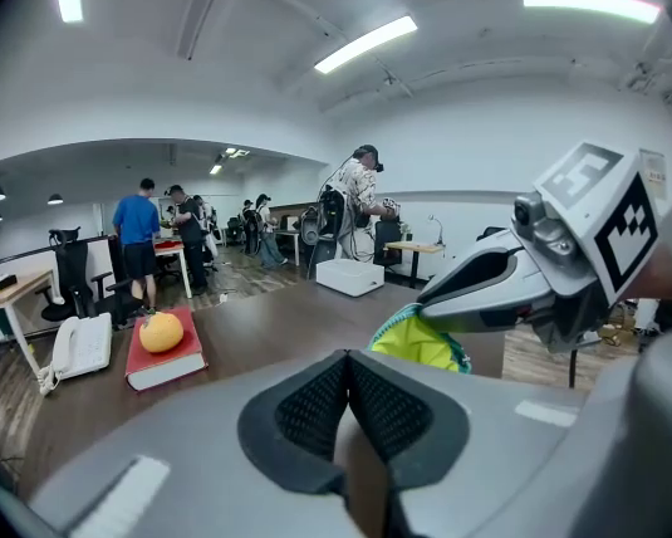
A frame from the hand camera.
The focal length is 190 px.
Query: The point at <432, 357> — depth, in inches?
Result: 6.4 in
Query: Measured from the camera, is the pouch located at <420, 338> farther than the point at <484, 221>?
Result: no
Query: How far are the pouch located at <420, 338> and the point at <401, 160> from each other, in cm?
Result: 335.4 cm
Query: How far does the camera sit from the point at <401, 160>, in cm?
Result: 275.7 cm
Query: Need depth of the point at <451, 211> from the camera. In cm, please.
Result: 244.6 cm
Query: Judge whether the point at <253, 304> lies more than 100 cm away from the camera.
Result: no
